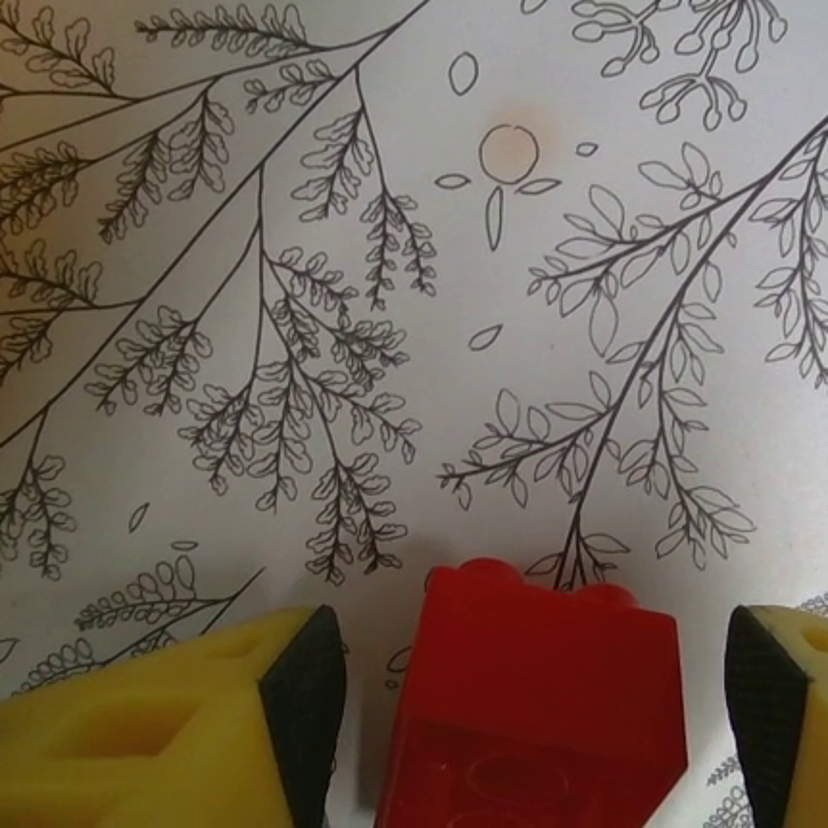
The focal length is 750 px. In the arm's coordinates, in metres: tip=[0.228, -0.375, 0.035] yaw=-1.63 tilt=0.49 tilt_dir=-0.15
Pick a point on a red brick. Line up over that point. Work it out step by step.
Red brick: pixel (533, 732)
Where the gripper would land: (533, 641)
Error right in the image ≈ -0.002 m
Error up in the image ≈ -0.006 m
Image right, in the arm's axes = (cos(yaw), sin(yaw)) = (cos(-1.63), sin(-1.63)) = (-0.059, -0.998)
Image up, in the arm's axes = (-sin(yaw), cos(yaw)) = (0.998, -0.059)
Move = error right × image right + error up × image up = -0.002 × (-0.059, -0.998) + (-0.006) × (0.998, -0.059) = (-0.006, 0.002) m
New position = tip + move = (0.228, -0.375) + (-0.006, 0.002) = (0.222, -0.373) m
Distance to move = √((-0.006)² + 0.002²) = 0.006 m
Lined up to begin with (within 0.02 m)? 0.006 < 0.02, so yes
